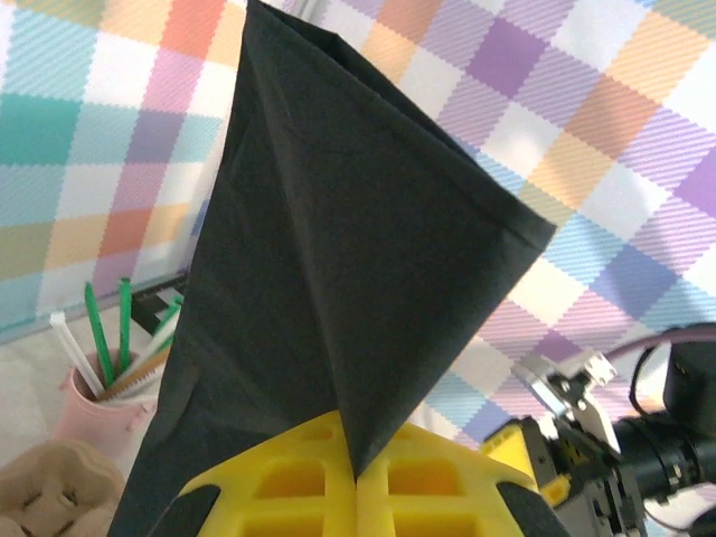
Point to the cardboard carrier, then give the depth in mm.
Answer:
[45,492], 443 mm

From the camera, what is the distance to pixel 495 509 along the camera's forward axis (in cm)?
5.7

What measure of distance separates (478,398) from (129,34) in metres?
0.780

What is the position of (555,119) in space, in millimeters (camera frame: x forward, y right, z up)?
(664, 310, 229)

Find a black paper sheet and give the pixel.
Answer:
(335,257)

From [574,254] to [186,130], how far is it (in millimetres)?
658

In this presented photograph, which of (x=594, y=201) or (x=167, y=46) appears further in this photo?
(x=594, y=201)

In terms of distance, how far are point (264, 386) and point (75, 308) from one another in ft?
2.517

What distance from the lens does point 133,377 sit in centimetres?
51.4

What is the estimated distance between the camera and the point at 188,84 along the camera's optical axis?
65.9 centimetres

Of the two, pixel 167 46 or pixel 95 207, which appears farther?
pixel 95 207

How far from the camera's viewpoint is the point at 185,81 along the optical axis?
2.137 feet

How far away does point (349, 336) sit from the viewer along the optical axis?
60 millimetres

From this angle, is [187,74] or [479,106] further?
[479,106]

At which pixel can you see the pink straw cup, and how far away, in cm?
[95,407], 47.3 cm

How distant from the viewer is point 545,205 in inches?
27.40

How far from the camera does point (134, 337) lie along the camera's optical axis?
72.7 cm

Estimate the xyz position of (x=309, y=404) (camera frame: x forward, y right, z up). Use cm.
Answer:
(9.0, -0.9, -2.8)

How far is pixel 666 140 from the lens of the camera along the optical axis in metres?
0.615

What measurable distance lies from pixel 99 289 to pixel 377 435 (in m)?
0.833
